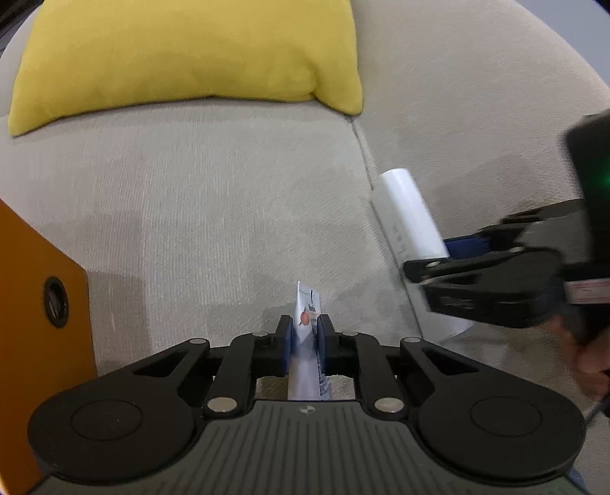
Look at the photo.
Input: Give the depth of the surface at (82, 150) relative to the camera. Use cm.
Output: 19.7 cm
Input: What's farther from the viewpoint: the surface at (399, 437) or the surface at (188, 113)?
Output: The surface at (188, 113)
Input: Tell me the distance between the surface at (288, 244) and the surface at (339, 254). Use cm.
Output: 4.2 cm
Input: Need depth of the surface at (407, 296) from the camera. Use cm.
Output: 23.2 cm
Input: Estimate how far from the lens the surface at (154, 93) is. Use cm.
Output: 22.8 cm
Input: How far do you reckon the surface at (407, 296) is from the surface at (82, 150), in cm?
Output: 33.5 cm
